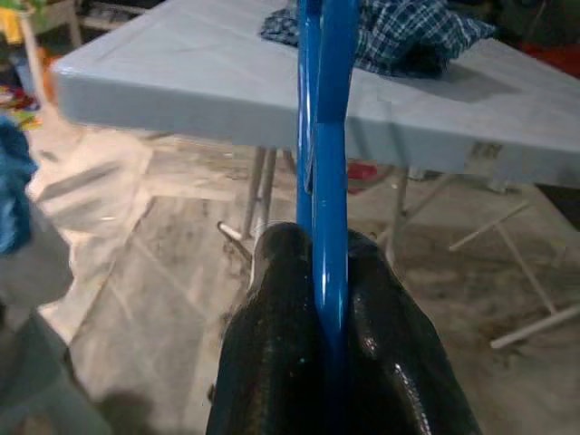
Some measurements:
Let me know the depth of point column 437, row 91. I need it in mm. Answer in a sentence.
Seen from the camera, point column 437, row 91 lies at a depth of 446 millimeters.
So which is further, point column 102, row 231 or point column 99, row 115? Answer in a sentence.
Of point column 102, row 231 and point column 99, row 115, the one sitting further away is point column 102, row 231.
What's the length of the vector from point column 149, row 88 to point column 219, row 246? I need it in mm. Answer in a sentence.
The segment joining point column 149, row 88 and point column 219, row 246 has a length of 940 millimeters.
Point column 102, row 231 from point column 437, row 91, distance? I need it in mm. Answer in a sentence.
The direct distance between point column 102, row 231 and point column 437, row 91 works out to 1102 millimeters.
